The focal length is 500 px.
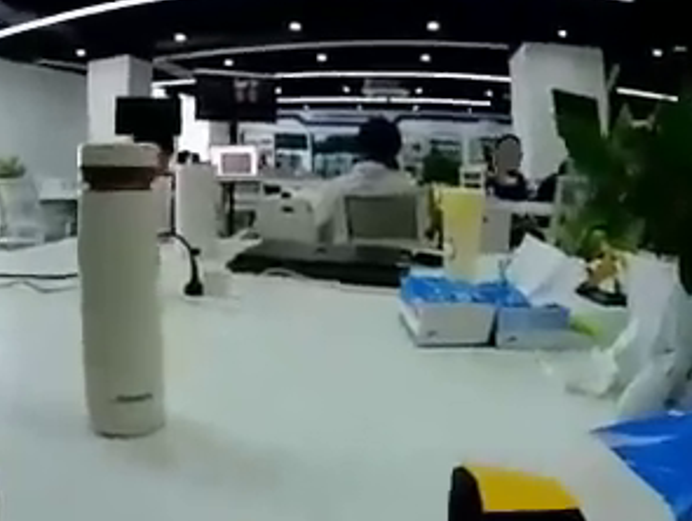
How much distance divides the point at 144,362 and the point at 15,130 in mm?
6338

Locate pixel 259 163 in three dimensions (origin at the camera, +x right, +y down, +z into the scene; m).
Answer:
(-0.623, -0.716, 3.548)

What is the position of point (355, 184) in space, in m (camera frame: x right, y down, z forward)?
(0.053, -0.378, 2.469)

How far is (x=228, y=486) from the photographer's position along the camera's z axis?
0.309 m

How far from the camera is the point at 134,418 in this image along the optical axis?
0.351m

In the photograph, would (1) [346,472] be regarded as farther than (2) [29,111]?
No

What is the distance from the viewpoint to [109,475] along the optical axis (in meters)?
0.297

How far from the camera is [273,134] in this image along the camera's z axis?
5.417m

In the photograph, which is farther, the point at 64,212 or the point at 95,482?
the point at 64,212

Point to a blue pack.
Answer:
(683, 465)

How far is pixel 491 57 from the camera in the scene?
5.777 meters

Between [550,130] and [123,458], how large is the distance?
5.803 metres

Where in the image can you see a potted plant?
(672,231)

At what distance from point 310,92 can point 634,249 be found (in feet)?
18.297

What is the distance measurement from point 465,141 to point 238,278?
5.319 metres

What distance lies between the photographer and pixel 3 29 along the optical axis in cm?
423.0

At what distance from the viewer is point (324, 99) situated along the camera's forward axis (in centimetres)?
545.9

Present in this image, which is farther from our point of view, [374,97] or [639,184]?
[374,97]

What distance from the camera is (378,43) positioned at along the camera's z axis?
5431 mm
